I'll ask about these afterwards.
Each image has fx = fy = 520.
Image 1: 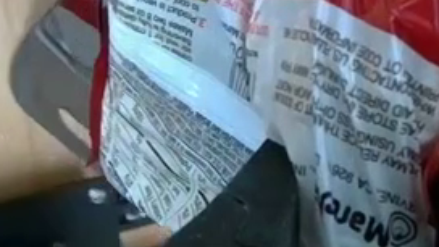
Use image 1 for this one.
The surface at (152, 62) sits 12.4cm from the camera.
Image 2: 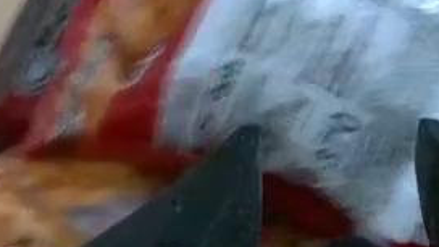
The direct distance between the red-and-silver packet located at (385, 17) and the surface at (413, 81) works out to 1.6cm.
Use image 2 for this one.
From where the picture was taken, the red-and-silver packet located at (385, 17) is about 10.6cm away.
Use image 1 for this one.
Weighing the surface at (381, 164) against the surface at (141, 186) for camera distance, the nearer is the surface at (381, 164).
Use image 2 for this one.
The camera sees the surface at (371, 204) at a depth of 11.4cm.
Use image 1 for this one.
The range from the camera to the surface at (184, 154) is 12.0cm.
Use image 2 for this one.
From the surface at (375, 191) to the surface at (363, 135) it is 1.3cm.
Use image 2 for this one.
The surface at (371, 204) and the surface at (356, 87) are 2.6cm apart.
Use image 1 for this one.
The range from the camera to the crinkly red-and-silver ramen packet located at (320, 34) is 8.3cm.
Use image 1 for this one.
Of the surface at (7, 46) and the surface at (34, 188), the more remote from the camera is the surface at (34, 188).
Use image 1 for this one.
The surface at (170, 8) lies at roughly 11.7cm from the camera.
